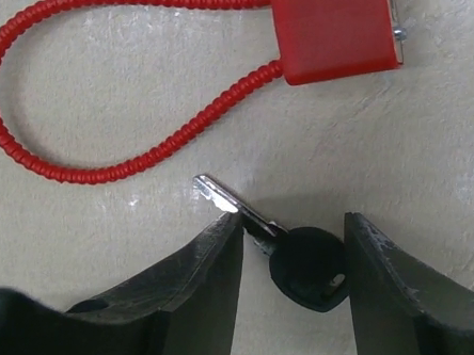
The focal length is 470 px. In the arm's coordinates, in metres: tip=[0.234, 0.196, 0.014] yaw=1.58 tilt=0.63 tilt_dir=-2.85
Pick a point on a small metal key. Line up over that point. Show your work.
Small metal key: pixel (306, 252)
Where the gripper would land: (296, 221)
Offset right in the picture ≈ 0.004 m
Offset up in the picture ≈ -0.008 m
Picture right, in the arm's axes = (cos(yaw), sin(yaw)) = (cos(1.58), sin(1.58)) = (-0.009, 1.000)
Picture up, in the arm's axes = (-sin(yaw), cos(yaw)) = (-1.000, -0.009)
Move = offset right · picture right + offset up · picture up = 0.004 · (-0.009, 1.000) + (-0.008) · (-1.000, -0.009) = (0.008, 0.004) m
Goal = tip + move = (0.234, 0.196) + (0.008, 0.004) = (0.242, 0.200) m
Length of the move = √(0.008² + 0.004²) = 0.009 m
Already lined up (within 0.02 m)? 0.009 < 0.02, so yes
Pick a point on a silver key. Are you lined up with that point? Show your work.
Silver key: pixel (215, 191)
Where the gripper would land: (296, 221)
Offset right in the picture ≈ -0.028 m
Offset up in the picture ≈ 0.009 m
Picture right, in the arm's axes = (cos(yaw), sin(yaw)) = (cos(1.58), sin(1.58)) = (-0.009, 1.000)
Picture up, in the arm's axes = (-sin(yaw), cos(yaw)) = (-1.000, -0.009)
Move = offset right · picture right + offset up · picture up = -0.028 · (-0.009, 1.000) + 0.009 · (-1.000, -0.009) = (-0.009, -0.028) m
Goal = tip + move = (0.234, 0.196) + (-0.009, -0.028) = (0.225, 0.168) m
Length of the move = √((-0.009)² + (-0.028)²) = 0.029 m
Lined up (within 0.02 m)? 0.029 ≥ 0.02, so no
